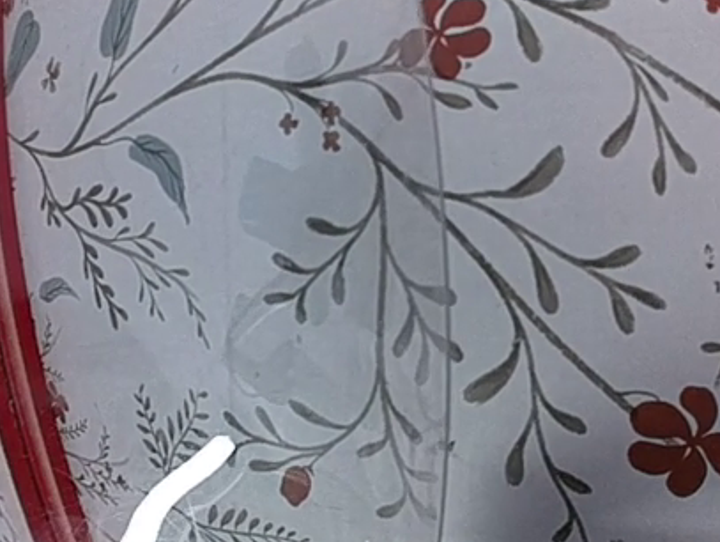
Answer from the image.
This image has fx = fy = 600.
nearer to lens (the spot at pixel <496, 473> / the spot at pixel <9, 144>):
The spot at pixel <496, 473>.
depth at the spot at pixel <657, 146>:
8 cm.
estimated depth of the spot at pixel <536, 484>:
9 cm.
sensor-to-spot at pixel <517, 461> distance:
10 cm.
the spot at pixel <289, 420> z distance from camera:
12 cm.
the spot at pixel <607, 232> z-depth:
8 cm.
